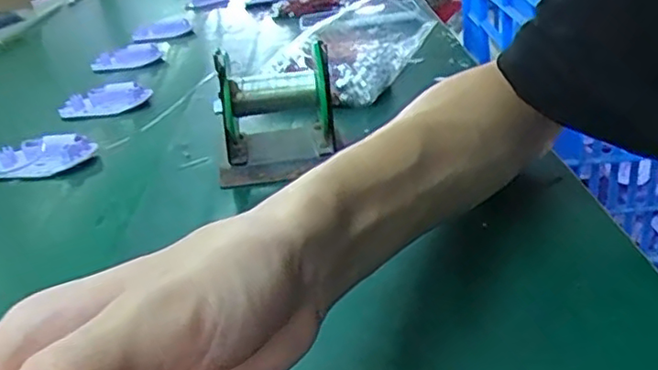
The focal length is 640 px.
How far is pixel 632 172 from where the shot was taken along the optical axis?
625 mm

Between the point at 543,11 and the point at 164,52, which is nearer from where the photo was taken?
the point at 543,11

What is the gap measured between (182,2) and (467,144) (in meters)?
0.920

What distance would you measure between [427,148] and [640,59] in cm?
12.3

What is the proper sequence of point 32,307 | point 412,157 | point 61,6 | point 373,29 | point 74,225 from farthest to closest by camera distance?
point 61,6, point 373,29, point 74,225, point 412,157, point 32,307

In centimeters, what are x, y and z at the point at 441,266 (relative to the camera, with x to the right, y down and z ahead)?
(6.2, 4.5, 35.4)

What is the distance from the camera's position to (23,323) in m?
0.172

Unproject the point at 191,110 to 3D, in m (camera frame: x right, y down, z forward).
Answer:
(-0.128, -0.070, 0.594)

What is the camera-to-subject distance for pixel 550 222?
394mm

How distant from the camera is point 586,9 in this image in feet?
1.085

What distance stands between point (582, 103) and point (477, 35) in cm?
53.6

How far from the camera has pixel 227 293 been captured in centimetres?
17.1

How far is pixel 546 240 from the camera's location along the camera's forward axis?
378 millimetres

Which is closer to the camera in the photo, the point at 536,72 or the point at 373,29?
the point at 536,72

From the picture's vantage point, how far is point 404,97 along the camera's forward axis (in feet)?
2.055

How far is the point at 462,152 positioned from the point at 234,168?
0.193 metres

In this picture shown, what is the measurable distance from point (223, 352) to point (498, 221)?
25.9 cm

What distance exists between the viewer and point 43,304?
0.176 meters

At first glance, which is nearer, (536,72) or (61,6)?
(536,72)

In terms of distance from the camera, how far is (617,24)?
1.066 feet

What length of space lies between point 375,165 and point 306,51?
1.158 ft

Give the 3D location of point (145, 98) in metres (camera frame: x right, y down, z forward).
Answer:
(-0.189, -0.089, 0.656)

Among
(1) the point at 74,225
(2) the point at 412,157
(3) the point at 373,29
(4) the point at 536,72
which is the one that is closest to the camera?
(2) the point at 412,157
